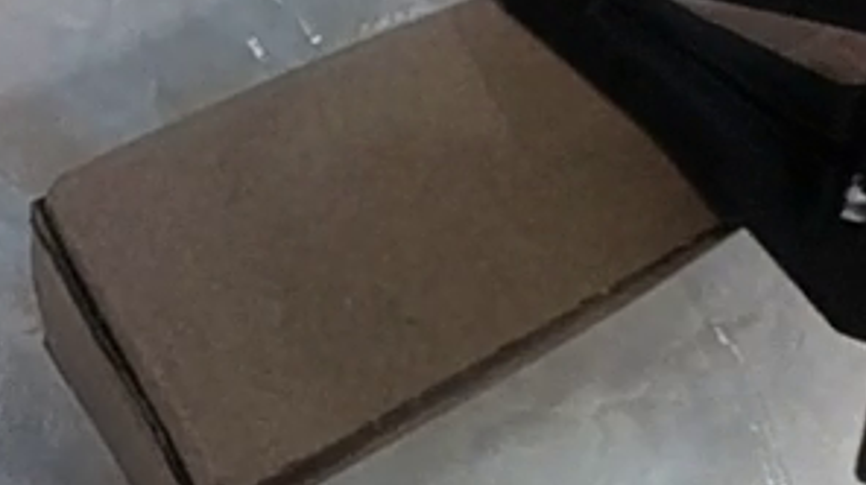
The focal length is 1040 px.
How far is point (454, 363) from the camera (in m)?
0.137
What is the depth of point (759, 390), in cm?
26.6
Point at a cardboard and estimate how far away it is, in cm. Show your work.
Position in the image: (299, 267)
Edges: (266, 86), (451, 401)
Apparent span = sqrt((451 - 266)**2 + (401 - 86)**2) = 365 px
Real span ~ 5.0 cm
Distance = focal length * real span / apparent span = 1040 * 5.0 / 365 = 14.2 cm
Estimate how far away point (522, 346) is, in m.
0.143
